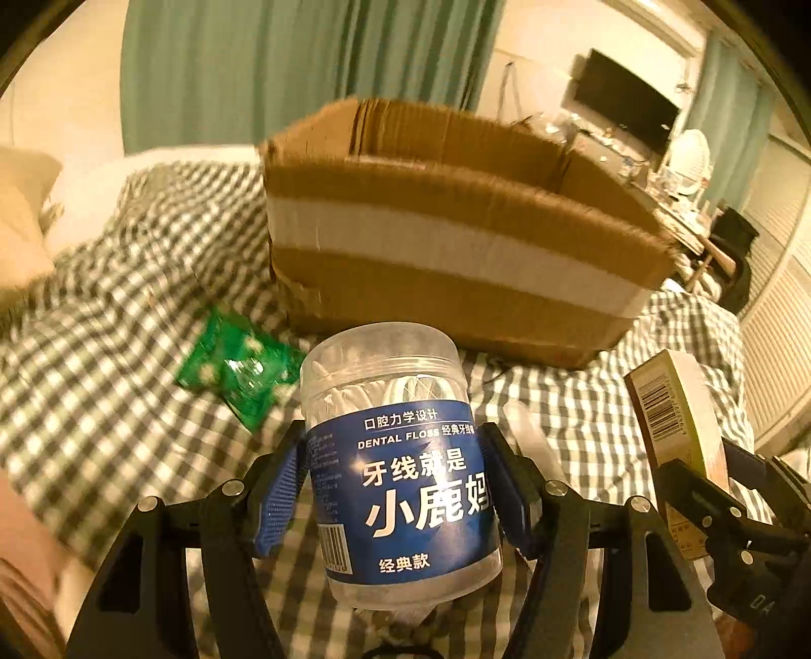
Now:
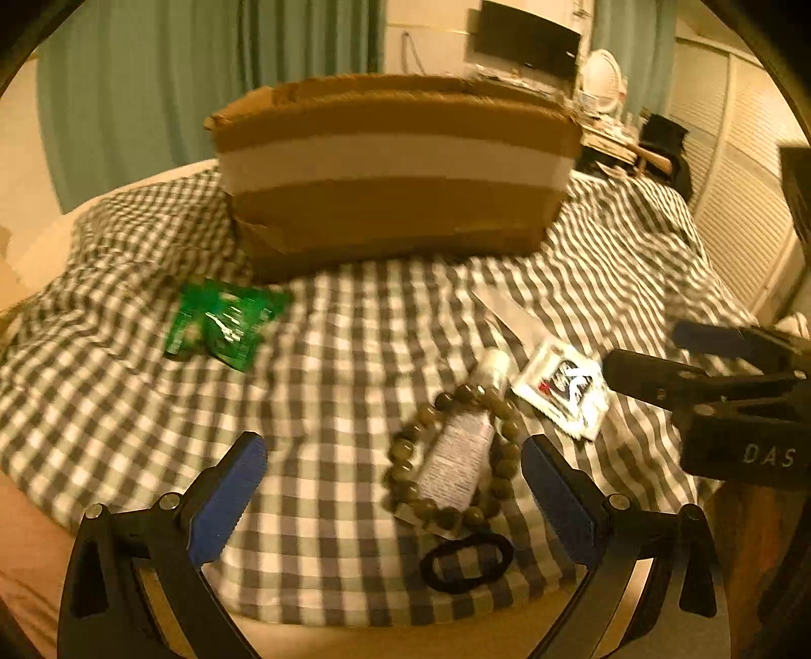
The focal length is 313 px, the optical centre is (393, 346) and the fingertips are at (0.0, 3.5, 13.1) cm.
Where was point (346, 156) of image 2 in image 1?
[412, 241]
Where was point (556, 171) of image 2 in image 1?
[633, 301]
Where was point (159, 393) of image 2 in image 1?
[162, 423]
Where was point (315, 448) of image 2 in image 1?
[298, 536]
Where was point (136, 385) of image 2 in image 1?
[141, 410]
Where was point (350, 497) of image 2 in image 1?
[319, 586]
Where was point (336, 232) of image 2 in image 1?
[381, 313]
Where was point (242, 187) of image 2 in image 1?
[286, 239]
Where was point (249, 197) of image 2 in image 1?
[292, 253]
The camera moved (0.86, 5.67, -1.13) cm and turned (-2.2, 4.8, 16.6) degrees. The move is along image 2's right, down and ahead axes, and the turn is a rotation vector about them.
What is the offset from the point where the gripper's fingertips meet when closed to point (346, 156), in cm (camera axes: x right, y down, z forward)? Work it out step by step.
Match in image 1: (412, 241)
Lens distortion: too large to triangulate
Depth by eye ≈ 16.3 cm
Right of the camera ≈ -2.8 cm
Down from the camera ≈ -11.5 cm
Offset = (right, down, depth) − fingertips = (-2.8, -11.5, 16.3) − (0.0, 3.5, 13.1) = (-2.8, -15.0, 3.2) cm
Between the fingers? no
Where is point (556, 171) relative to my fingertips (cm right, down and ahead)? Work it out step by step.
Match in image 1: (633, 301)
Lens distortion: too large to triangulate
Depth by eye ≈ 19.7 cm
Right of the camera ≈ 13.2 cm
Down from the camera ≈ -14.2 cm
Offset = (right, down, depth) − fingertips = (13.2, -14.2, 19.7) − (0.0, 3.5, 13.1) = (13.2, -17.7, 6.6) cm
Between the fingers? no
